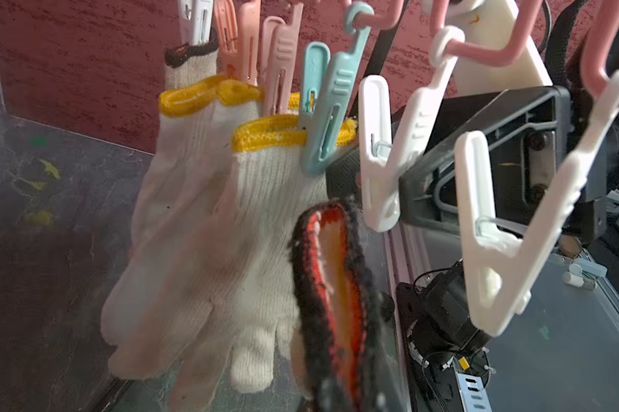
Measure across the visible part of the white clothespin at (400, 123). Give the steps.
True span ~ 2.8 cm
Opposite edges: (359, 108), (430, 134)
Span in pixels = sqrt((430 - 359)**2 + (134 - 108)**2) = 76 px
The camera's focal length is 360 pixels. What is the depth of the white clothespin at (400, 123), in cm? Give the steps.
Distance from the camera = focal length * true span / span in pixels = 360 * 2.8 / 76 = 13.3 cm
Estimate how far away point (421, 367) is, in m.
0.47
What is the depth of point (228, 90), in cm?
18.1
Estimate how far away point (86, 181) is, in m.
0.54
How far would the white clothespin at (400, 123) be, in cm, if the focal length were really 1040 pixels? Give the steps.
Distance from the camera = focal length * true span / span in pixels = 1040 * 2.8 / 76 = 38.3 cm
